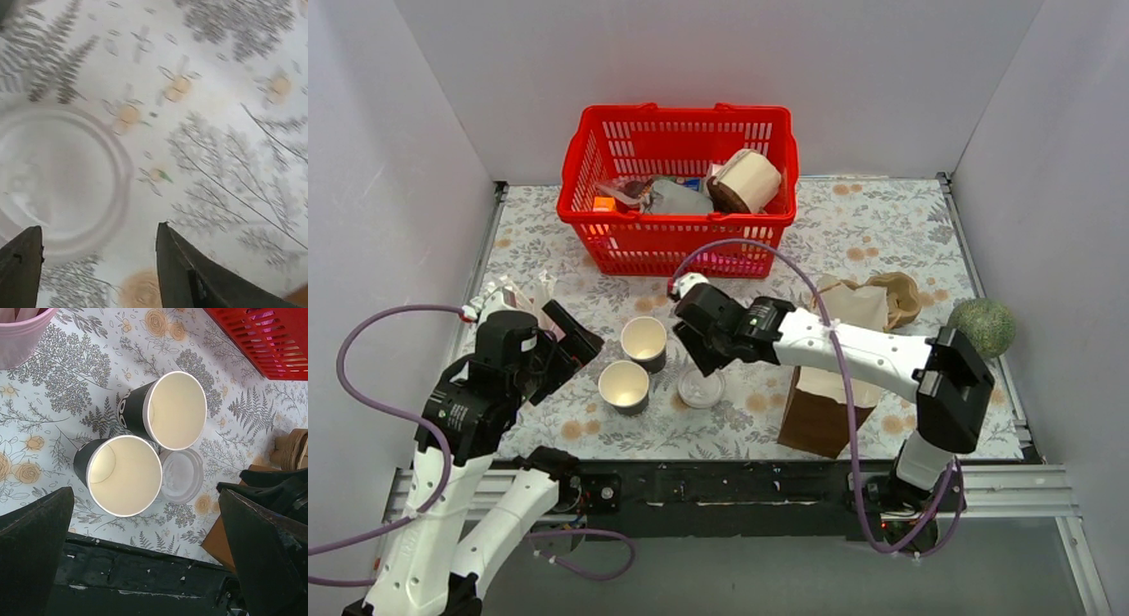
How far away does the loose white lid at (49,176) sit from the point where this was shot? about 22.7 cm
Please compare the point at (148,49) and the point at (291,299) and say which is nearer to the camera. the point at (148,49)
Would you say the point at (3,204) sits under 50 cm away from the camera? yes
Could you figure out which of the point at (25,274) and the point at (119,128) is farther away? the point at (119,128)
